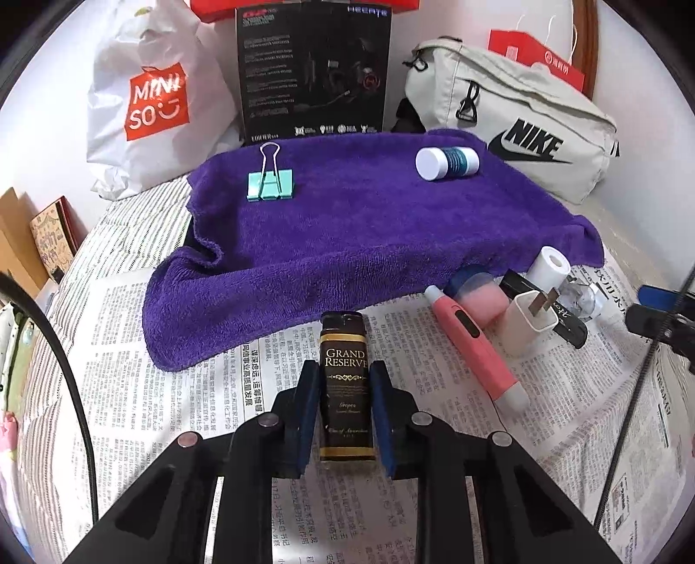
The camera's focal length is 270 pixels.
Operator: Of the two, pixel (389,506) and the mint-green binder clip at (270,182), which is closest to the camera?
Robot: pixel (389,506)
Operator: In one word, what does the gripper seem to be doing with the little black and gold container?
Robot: Grasping
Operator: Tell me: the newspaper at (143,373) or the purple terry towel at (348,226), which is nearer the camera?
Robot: the newspaper
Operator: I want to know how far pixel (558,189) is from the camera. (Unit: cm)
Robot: approximately 28.8 centimetres
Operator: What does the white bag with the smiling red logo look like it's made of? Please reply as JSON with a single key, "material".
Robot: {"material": "plastic"}
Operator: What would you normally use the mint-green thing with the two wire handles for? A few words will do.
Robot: Holding sheets of paper together
